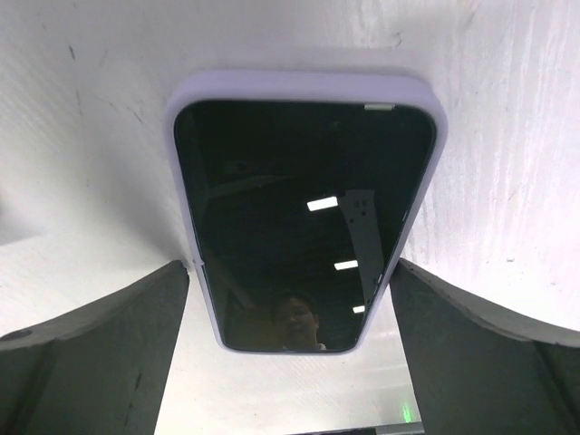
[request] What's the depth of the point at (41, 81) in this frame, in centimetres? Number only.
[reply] 9
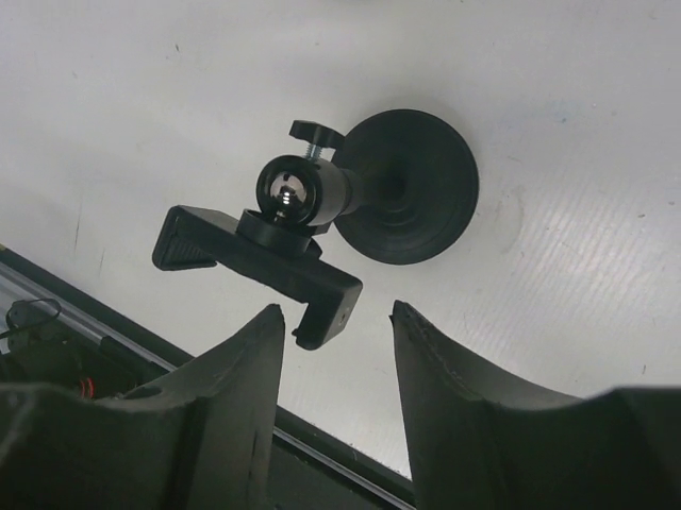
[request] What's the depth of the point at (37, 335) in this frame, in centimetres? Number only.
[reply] 46
